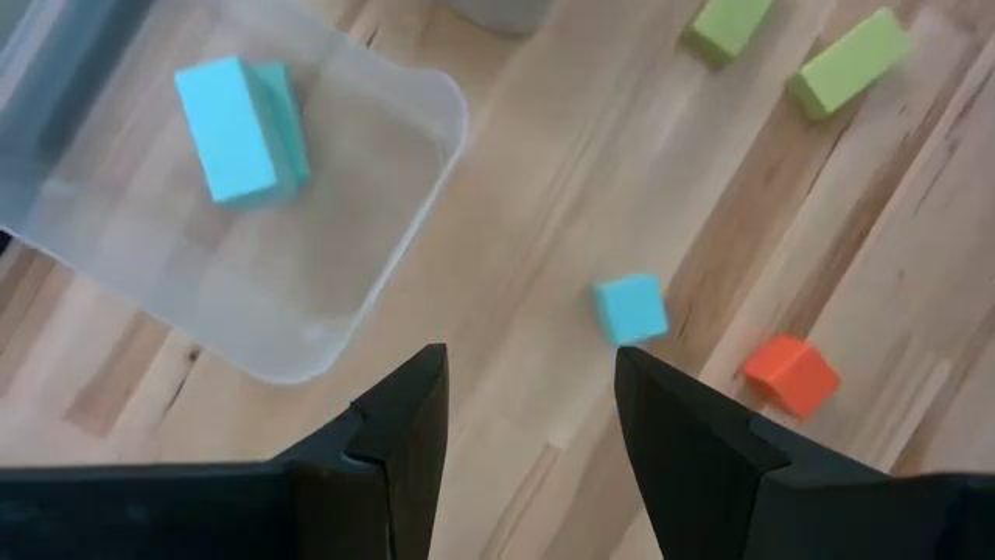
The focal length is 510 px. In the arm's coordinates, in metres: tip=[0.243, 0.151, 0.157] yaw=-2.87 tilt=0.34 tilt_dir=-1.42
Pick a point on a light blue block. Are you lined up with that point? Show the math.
Light blue block: at (627, 296)
Where the gripper would land: (508, 315)
Offset right in the image ≈ 0.058 m
Offset up in the image ≈ 0.011 m
Image right, in the arm's axes = (cos(yaw), sin(yaw)) = (cos(-2.87), sin(-2.87)) = (-0.963, -0.268)
Image up, in the arm's axes = (-sin(yaw), cos(yaw)) = (0.268, -0.963)
Move = offset right × image right + offset up × image up = 0.058 × (-0.963, -0.268) + 0.011 × (0.268, -0.963) = (-0.053, -0.026) m
Goal = tip + move = (0.243, 0.151) + (-0.053, -0.026) = (0.190, 0.125) m
Length of the move = √((-0.053)² + (-0.026)²) = 0.059 m
Lined up (within 0.02 m)? 0.059 ≥ 0.02, so no
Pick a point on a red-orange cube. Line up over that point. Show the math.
Red-orange cube: at (789, 374)
Where the gripper would land: (508, 315)
Offset right in the image ≈ 0.143 m
Offset up in the image ≈ -0.030 m
Image right, in the arm's axes = (cos(yaw), sin(yaw)) = (cos(-2.87), sin(-2.87)) = (-0.963, -0.268)
Image up, in the arm's axes = (-sin(yaw), cos(yaw)) = (0.268, -0.963)
Move = offset right × image right + offset up × image up = 0.143 × (-0.963, -0.268) + (-0.030) × (0.268, -0.963) = (-0.146, -0.009) m
Goal = tip + move = (0.243, 0.151) + (-0.146, -0.009) = (0.097, 0.142) m
Length of the move = √((-0.146)² + (-0.009)²) = 0.146 m
Lined up before the move (within 0.02 m)? 0.146 ≥ 0.02, so no
